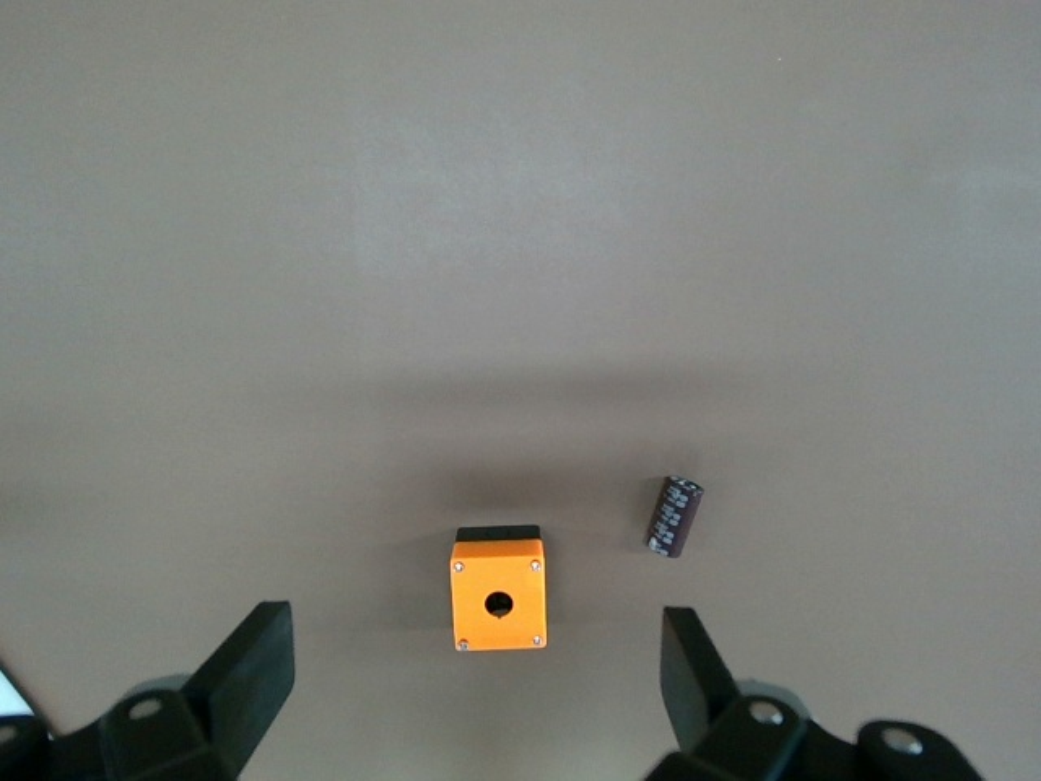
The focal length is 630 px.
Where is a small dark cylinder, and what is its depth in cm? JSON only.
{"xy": [675, 516], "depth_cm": 51.8}
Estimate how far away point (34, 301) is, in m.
0.49
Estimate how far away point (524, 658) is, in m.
0.56
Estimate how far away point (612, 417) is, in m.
0.52
